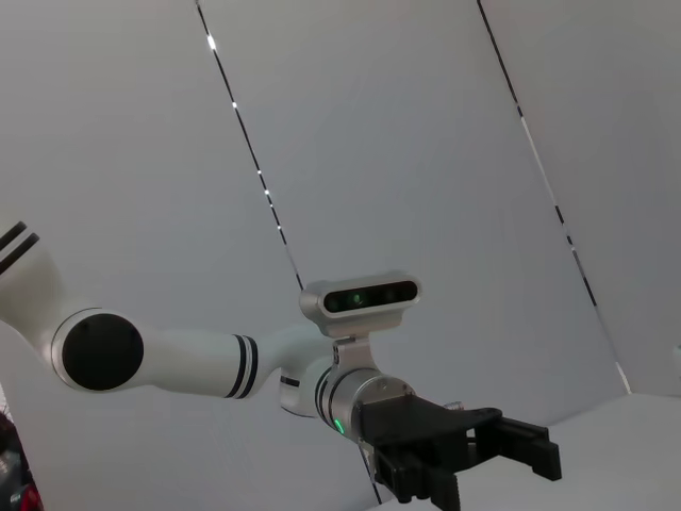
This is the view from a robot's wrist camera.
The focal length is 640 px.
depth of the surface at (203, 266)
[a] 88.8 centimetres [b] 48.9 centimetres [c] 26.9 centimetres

[a] 88.8 centimetres

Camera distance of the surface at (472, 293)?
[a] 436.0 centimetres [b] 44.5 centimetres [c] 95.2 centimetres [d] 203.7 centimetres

[c] 95.2 centimetres

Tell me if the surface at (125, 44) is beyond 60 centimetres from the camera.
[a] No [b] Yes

[b] Yes

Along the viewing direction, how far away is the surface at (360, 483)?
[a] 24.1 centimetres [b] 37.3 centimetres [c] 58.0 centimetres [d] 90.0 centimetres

[d] 90.0 centimetres

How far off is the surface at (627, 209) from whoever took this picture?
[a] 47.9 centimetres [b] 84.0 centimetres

[b] 84.0 centimetres

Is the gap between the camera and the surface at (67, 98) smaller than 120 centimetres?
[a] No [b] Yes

[b] Yes

